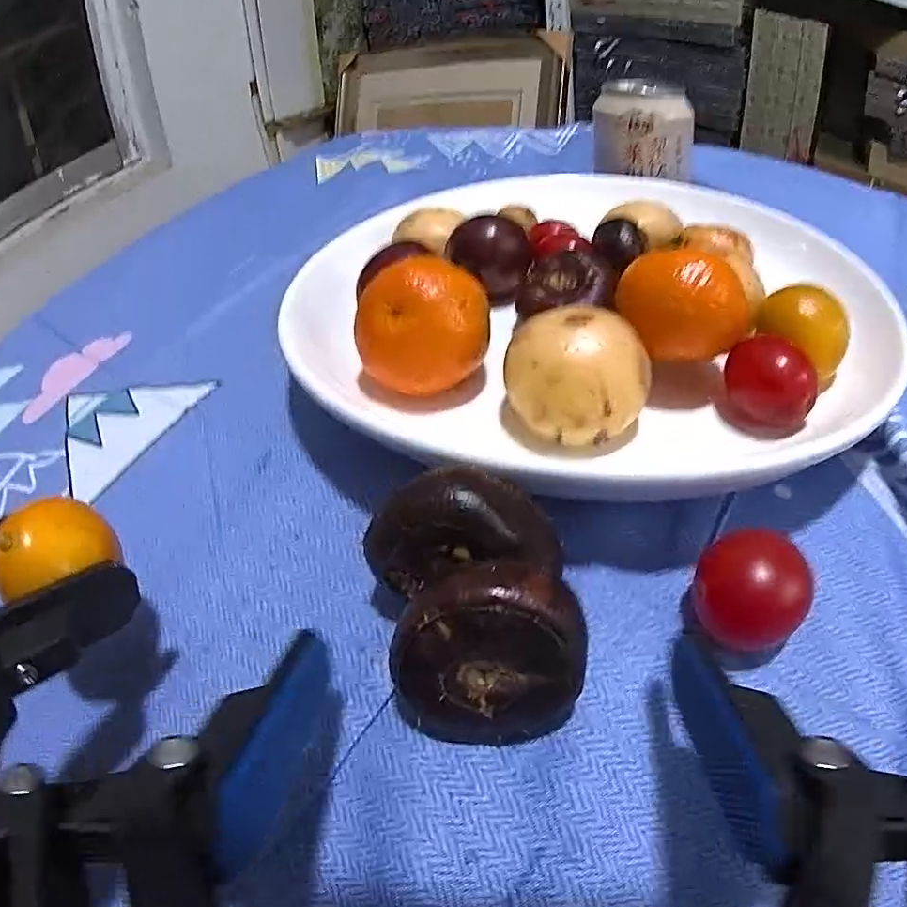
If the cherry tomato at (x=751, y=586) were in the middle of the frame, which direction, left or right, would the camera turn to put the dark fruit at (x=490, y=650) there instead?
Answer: left
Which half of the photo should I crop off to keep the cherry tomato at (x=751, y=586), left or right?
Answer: left
